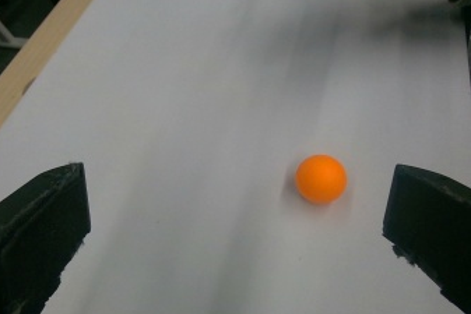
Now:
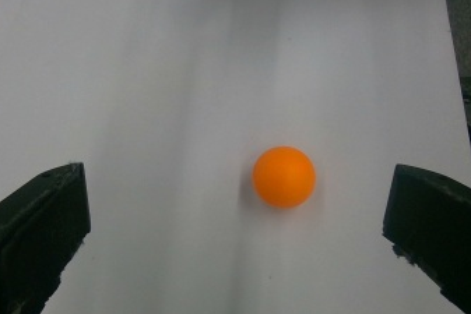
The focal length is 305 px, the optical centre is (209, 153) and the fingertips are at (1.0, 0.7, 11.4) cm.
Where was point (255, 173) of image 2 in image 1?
[297, 174]
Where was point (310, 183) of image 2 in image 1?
[342, 184]
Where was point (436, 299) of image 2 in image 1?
[439, 299]
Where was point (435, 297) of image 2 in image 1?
[438, 297]
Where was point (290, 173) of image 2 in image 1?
[325, 175]
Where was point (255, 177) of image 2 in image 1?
[297, 177]
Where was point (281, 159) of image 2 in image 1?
[319, 164]
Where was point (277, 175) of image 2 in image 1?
[314, 175]
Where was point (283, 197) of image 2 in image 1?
[318, 191]
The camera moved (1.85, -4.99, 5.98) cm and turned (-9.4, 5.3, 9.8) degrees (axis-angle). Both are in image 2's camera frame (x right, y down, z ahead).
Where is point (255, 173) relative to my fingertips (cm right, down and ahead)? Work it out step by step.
Match in image 1: (297, 174)
Lens distortion: small
With the camera's turn undone = (297, 174) rotated by (9.4, -5.3, -9.8) degrees = (266, 111)
Parallax in y = 111 - 173 = -62 px
Pixels from centre = 111 - 153 = -42 px
Depth = (focal length * move down - pixels from centre * move ahead) / parallax = (305 * (-4.99) - (-42) * 5.98) / (-62) = (-1521.95 - (-251.16)) / (-62) = -1270.79 / (-62) = 20.5 cm
Right of the camera = (x - centre x) * depth / focal length = (255 - 209) * 20.5 / 305 = 3.1 cm
Down from the camera = (y - centre y) * depth / focal length = (173 - 153) * 20.5 / 305 = 1.3 cm
From the fingertips = (right, down, depth) - fingertips = (3.1, 1.3, 20.5) - (1.0, 0.7, 11.4) = (2.1, 0.6, 9.1) cm
Is that point where the fingertips would close? no
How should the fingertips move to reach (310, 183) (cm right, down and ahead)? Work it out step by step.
Match in image 1: (342, 184)
Lens distortion: small
With the camera's turn undone = (342, 184) rotated by (9.4, -5.3, -9.8) degrees = (309, 114)
Parallax in y = 114 - 183 = -69 px
Pixels from centre = 114 - 153 = -39 px
Depth = (focal length * move down - pixels from centre * move ahead) / parallax = (305 * (-4.99) - (-39) * 5.98) / (-69) = (-1521.95 - (-233.22)) / (-69) = -1288.73 / (-69) = 18.7 cm
Right of the camera = (x - centre x) * depth / focal length = (310 - 209) * 18.7 / 305 = 6.2 cm
Down from the camera = (y - centre y) * depth / focal length = (183 - 153) * 18.7 / 305 = 1.8 cm
From the fingertips = (right, down, depth) - fingertips = (6.2, 1.8, 18.7) - (1.0, 0.7, 11.4) = (5.2, 1.1, 7.3) cm
Is that point where the fingertips would close? no
